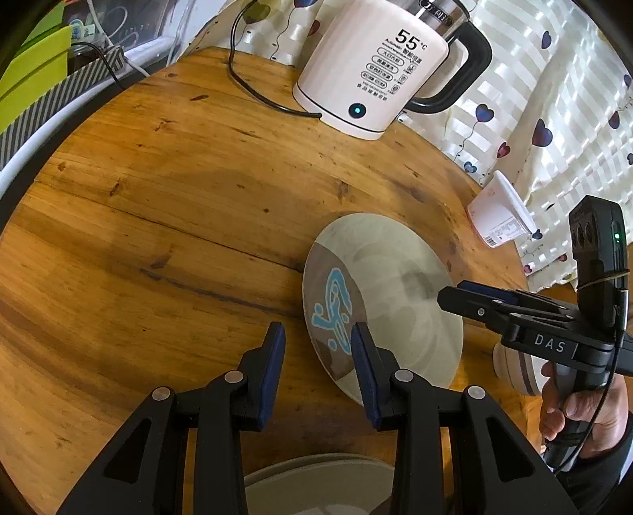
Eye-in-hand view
Find the depth of the spot at pixel x=379, y=66.
I'd say 20.1 cm.
Find the depth of the spot at pixel x=364, y=317.
I'd say 15.7 cm.
Find the depth of the spot at pixel x=231, y=79.
I'd say 24.3 cm.
Find the depth of the spot at pixel x=500, y=376.
I'd say 20.3 cm.
Find the depth of the spot at pixel x=398, y=199.
I'd say 25.9 cm.
Find the depth of the spot at pixel x=511, y=201.
I'd say 26.4 cm.
From the camera, how far is the spot at pixel x=231, y=277?
Depth: 13.9 cm.
Could you work out the distance between the spot at pixel x=500, y=376 and the spot at pixel x=511, y=201?
approx 23.7 cm
